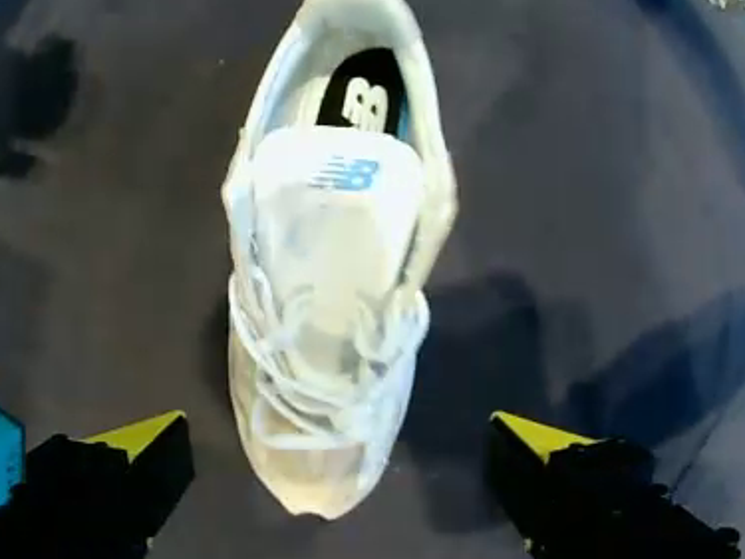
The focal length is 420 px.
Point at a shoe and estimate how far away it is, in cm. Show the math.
Location: (334, 273)
Opposite edges: (226, 220), (431, 269)
Apparent span = sqrt((431 - 226)^2 + (269 - 220)^2) = 211 px
Actual span ≈ 8.8 cm
Distance from the camera = focal length * actual span / apparent span = 420 * 8.8 / 211 = 17.5 cm
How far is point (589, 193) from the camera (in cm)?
26.5
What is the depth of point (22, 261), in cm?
27.1
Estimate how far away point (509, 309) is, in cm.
26.2
